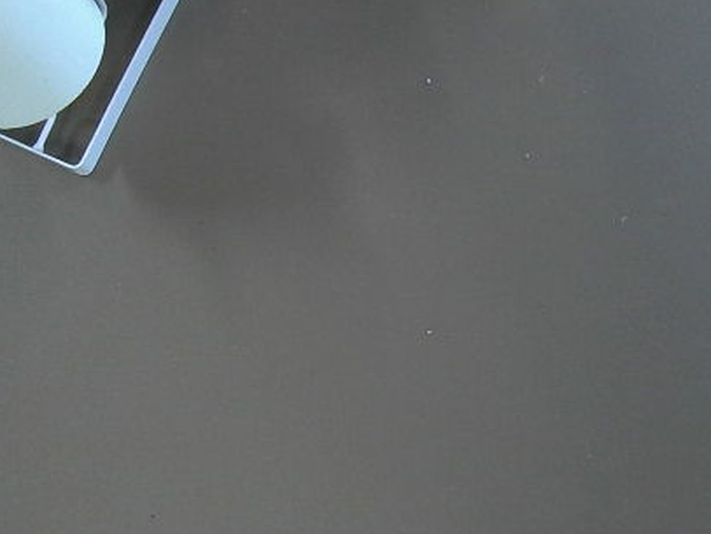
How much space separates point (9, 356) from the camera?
0.423 meters

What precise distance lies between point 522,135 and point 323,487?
209 millimetres

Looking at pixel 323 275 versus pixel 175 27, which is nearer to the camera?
pixel 323 275

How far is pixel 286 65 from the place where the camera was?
0.442 m

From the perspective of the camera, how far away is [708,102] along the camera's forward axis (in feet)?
1.397

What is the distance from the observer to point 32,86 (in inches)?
13.38

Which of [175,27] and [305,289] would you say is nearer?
[305,289]

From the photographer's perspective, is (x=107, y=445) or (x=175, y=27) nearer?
(x=107, y=445)

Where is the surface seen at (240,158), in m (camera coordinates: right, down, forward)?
(-0.060, -0.057, 0.434)

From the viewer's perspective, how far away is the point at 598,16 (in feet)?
1.434

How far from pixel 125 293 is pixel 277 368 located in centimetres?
8.8

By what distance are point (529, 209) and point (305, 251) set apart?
0.118 meters

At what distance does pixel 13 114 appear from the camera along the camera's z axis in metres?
0.349

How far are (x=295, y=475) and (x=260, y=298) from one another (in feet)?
0.300

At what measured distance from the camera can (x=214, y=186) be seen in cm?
43.3

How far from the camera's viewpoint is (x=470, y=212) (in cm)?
42.3

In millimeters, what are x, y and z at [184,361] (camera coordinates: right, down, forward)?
(-87, 48, 418)

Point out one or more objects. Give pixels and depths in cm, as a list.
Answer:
- cup rack [128,84]: 44.2 cm
